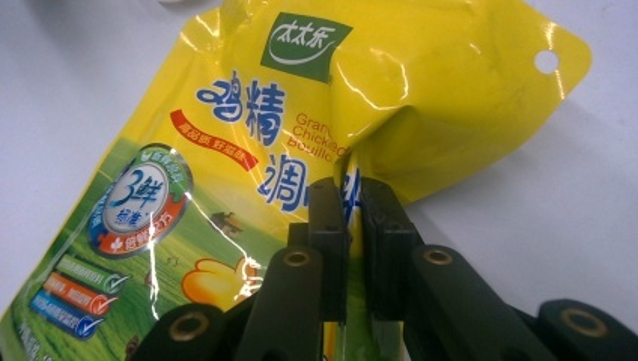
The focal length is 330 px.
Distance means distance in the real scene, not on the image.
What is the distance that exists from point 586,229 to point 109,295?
15.2 cm

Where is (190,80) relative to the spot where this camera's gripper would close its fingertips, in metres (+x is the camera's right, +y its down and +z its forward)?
(-0.056, -0.043, 0.008)

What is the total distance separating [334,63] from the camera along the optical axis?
0.257 feet

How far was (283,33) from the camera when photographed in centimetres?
9.6

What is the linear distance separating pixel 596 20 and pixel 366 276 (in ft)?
0.46

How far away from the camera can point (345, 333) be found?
7.4 centimetres

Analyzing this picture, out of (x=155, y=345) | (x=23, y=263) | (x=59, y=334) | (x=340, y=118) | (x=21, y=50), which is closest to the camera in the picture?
(x=155, y=345)

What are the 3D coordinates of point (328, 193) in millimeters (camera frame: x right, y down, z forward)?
(3, 3, 82)

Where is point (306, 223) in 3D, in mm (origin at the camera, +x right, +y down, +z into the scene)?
(-3, 11, 84)

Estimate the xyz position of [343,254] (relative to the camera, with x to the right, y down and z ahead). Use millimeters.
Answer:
(5, 16, 71)

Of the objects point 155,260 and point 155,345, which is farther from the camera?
point 155,260

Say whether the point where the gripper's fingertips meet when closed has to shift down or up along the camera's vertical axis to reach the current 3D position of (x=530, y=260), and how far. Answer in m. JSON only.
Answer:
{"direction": "down", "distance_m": 0.019}

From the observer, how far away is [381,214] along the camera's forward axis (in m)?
0.07

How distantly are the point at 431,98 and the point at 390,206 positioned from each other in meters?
0.03

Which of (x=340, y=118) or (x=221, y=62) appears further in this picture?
(x=221, y=62)

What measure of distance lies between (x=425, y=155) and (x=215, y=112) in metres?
0.07

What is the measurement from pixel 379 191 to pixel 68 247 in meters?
0.11

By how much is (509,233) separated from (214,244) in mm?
95

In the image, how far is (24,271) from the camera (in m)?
0.13

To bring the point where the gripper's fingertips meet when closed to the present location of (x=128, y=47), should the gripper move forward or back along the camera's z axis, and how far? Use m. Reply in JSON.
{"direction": "forward", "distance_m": 0.055}

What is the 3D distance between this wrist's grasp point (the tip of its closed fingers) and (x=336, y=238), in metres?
0.04

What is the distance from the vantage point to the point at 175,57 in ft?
0.42

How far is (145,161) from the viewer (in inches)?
4.68

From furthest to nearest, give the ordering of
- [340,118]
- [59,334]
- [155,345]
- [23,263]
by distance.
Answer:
[23,263] > [59,334] > [340,118] > [155,345]

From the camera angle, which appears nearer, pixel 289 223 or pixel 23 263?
pixel 289 223

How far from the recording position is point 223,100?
11.1 centimetres

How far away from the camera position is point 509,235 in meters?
0.11
